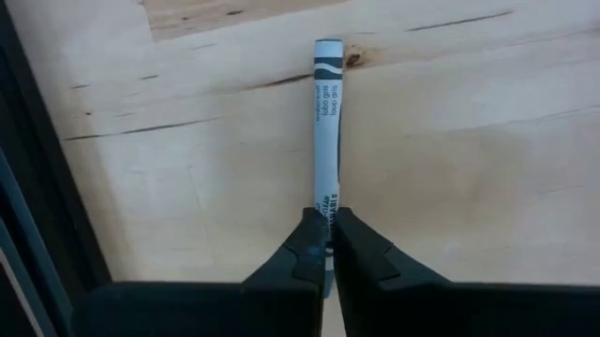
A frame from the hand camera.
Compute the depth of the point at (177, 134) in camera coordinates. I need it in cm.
It's roughly 10.6 cm from the lens.
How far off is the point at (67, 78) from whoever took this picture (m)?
Approximately 0.105 m.
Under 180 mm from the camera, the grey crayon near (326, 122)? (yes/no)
yes
